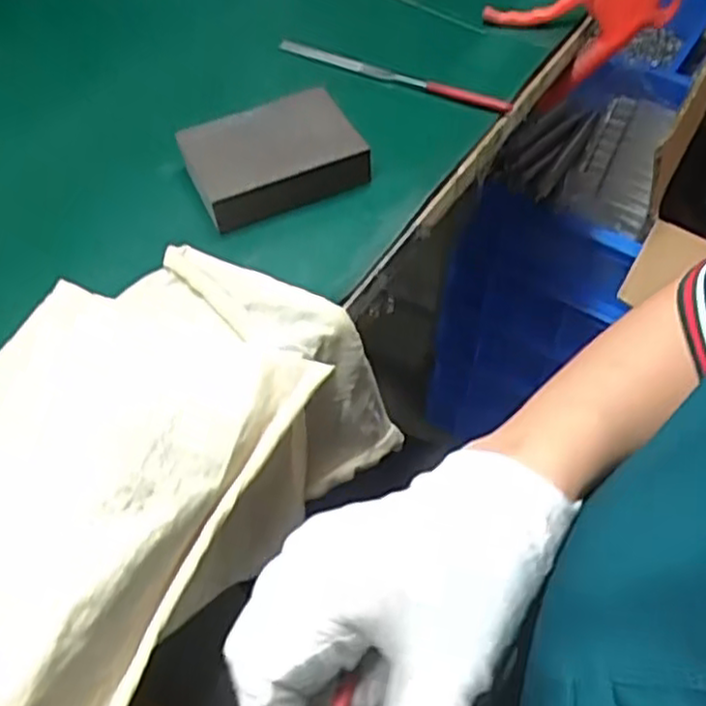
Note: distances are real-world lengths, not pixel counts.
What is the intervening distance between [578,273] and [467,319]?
0.19 m

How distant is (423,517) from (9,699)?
0.17 meters

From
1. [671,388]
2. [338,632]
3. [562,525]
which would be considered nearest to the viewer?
[338,632]

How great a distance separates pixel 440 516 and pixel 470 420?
2.728ft

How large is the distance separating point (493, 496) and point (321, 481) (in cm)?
17.8

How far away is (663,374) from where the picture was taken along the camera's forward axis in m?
0.31

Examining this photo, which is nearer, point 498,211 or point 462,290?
point 498,211

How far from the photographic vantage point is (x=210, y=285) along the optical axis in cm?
38.1

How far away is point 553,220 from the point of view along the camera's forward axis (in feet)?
2.37

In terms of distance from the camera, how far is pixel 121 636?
0.32 meters

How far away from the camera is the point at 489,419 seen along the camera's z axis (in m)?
1.06

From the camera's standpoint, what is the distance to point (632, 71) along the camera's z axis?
0.81 meters

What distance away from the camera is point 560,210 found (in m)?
0.73

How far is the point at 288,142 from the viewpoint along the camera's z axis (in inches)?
17.02

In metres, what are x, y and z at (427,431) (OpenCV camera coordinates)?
(0.148, 0.156, 1.430)

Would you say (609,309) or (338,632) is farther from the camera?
(609,309)

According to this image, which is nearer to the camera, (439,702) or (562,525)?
(439,702)

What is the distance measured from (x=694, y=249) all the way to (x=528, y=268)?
181mm

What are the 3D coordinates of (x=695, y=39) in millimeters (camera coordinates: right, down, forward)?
(695, -636, 1465)

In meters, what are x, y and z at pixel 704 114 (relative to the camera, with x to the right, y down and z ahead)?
(0.318, -0.216, 0.654)

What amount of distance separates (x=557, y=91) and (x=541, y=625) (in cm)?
43.3

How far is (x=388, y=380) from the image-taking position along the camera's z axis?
134.9 centimetres

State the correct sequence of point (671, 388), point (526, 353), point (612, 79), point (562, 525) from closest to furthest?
point (562, 525)
point (671, 388)
point (612, 79)
point (526, 353)
